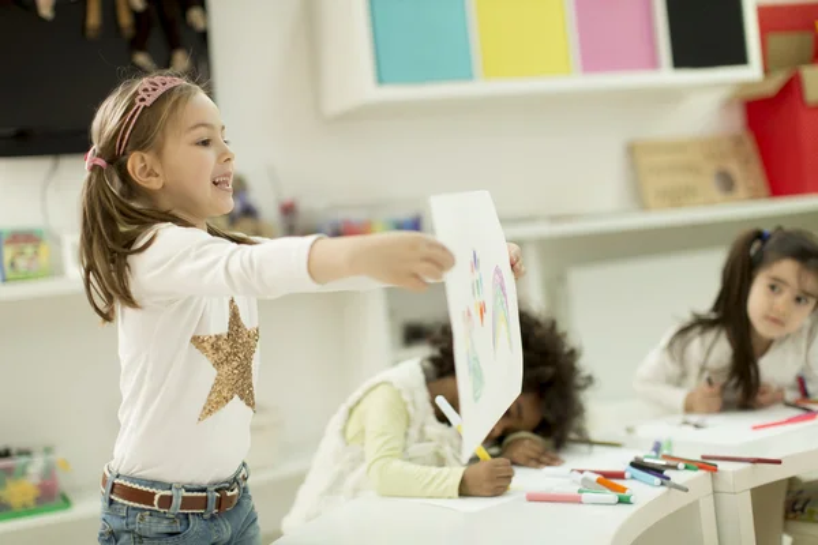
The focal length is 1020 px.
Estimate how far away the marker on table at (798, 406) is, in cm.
201.4
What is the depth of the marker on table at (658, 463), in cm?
157.6
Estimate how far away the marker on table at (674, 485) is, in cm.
146.1
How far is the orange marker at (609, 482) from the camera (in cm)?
147.3
